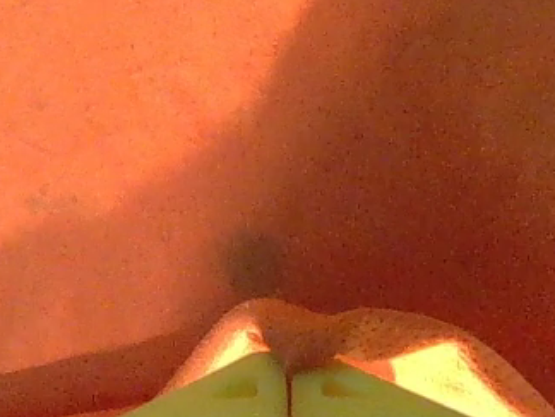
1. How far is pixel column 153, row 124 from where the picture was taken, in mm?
215
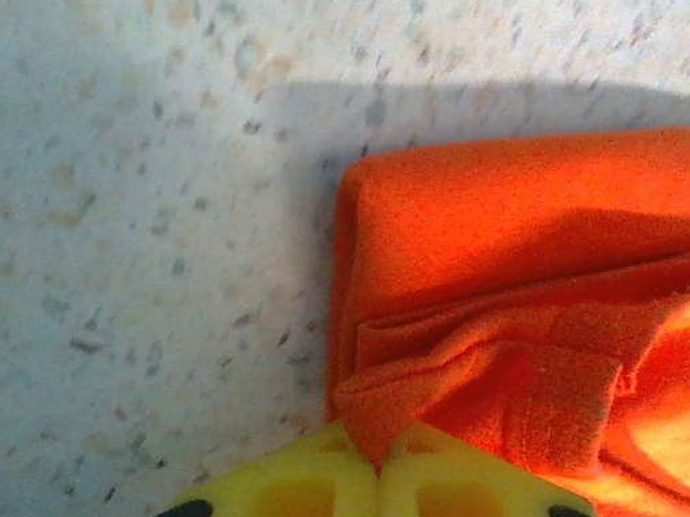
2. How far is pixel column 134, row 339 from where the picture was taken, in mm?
79
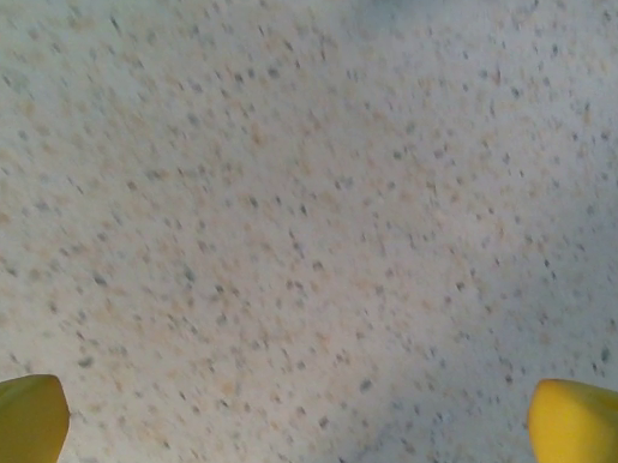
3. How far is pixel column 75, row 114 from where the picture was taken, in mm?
149
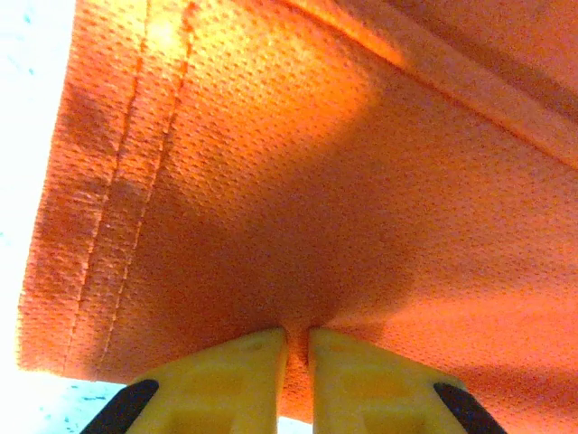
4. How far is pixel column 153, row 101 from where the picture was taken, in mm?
61
